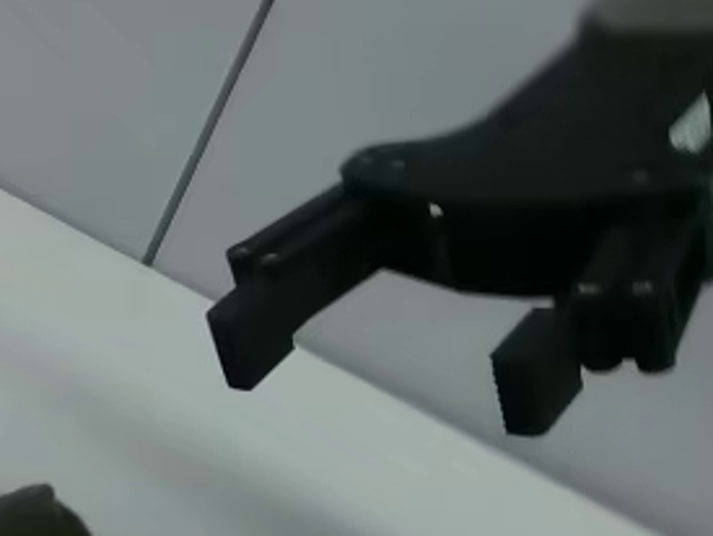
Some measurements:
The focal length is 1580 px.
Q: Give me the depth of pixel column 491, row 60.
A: 30 in.
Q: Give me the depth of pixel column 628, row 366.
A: 31 in.
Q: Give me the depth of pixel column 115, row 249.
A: 32 in.
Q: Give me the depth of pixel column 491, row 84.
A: 30 in.
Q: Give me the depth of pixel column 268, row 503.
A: 24 in.
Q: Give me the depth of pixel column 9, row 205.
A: 32 in.
